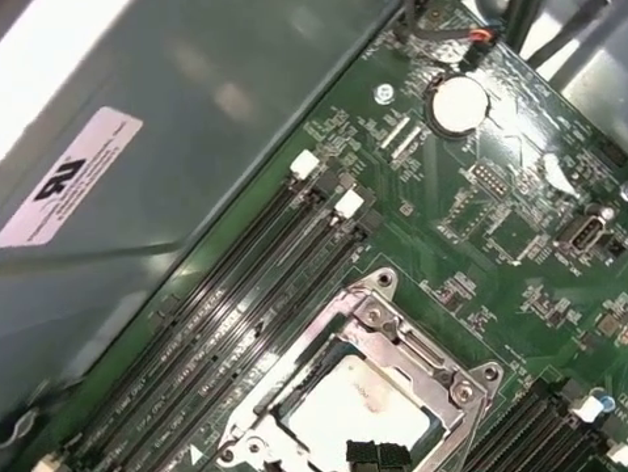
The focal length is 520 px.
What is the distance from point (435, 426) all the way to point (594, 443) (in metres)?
0.061

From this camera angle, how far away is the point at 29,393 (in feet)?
0.620

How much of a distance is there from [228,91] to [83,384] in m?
0.147

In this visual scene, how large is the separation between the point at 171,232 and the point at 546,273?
14.1 centimetres

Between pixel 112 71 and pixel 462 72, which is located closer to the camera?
pixel 112 71

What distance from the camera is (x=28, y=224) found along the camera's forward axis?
92mm

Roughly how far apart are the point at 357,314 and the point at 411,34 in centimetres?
10.8

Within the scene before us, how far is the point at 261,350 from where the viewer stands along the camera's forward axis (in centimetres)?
20.5

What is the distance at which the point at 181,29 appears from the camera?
8.6cm

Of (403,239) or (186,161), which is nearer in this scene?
(186,161)

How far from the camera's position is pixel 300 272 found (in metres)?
0.202

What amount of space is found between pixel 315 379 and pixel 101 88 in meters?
0.146

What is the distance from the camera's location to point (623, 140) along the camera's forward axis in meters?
0.207

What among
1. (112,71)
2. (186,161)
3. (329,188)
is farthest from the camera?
(329,188)

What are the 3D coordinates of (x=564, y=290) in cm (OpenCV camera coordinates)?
(9.9, 2.1, 19.8)

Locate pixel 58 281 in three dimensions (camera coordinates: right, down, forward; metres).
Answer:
(-0.060, 0.011, 0.124)

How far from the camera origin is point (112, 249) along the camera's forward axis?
0.457 feet

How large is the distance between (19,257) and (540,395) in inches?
7.10

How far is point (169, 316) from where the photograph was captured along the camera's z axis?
20.7cm

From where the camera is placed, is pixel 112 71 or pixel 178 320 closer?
pixel 112 71

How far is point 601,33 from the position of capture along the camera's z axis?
8.20 inches

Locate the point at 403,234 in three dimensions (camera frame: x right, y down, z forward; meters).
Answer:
(0.035, -0.001, 0.201)

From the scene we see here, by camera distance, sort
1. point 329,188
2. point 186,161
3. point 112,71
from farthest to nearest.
point 329,188 → point 186,161 → point 112,71
